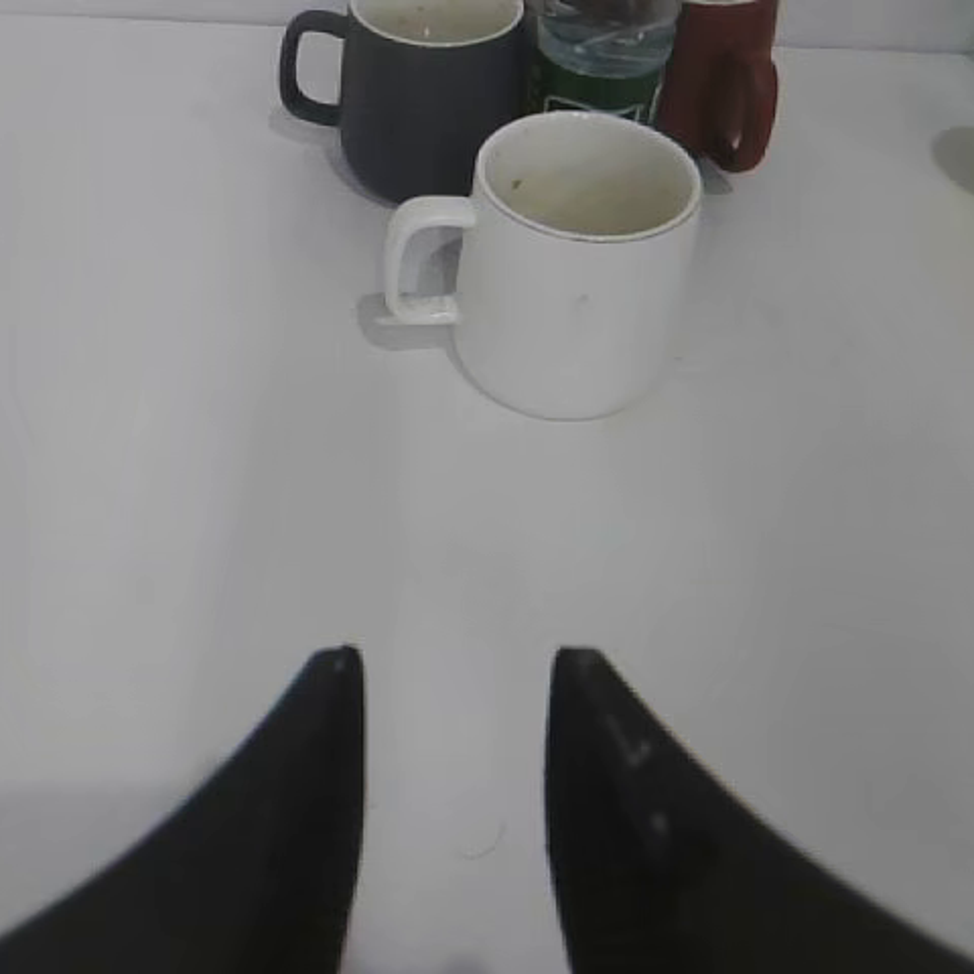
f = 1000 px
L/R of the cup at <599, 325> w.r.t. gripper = right
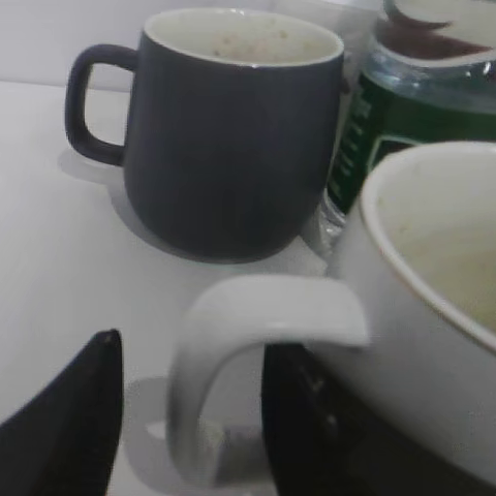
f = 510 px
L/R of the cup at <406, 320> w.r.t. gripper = right
